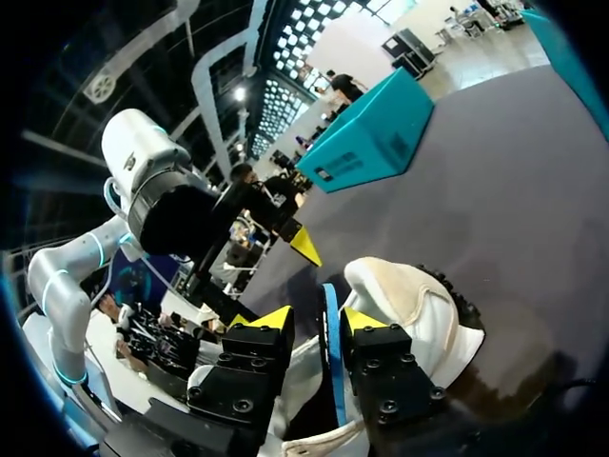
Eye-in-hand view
<question>Say whether the point at (225, 261) is located less than 2 m from the camera that shot this. (Y/N)</question>
<answer>N</answer>
<question>What's the depth of the point at (440, 297) in this frame?</question>
<answer>Approximately 0.10 m.</answer>
<question>What's the depth of the shoe located at (410, 296) in this frame?</question>
<answer>0.10 m or so.</answer>
<question>Compared with the point at (418, 177), is the point at (292, 85) farther from the camera? (Y/N)</question>
<answer>Y</answer>
<question>I'm wondering how far the point at (198, 97) is from the shoe located at (410, 296).</question>
<answer>About 7.16 m.</answer>
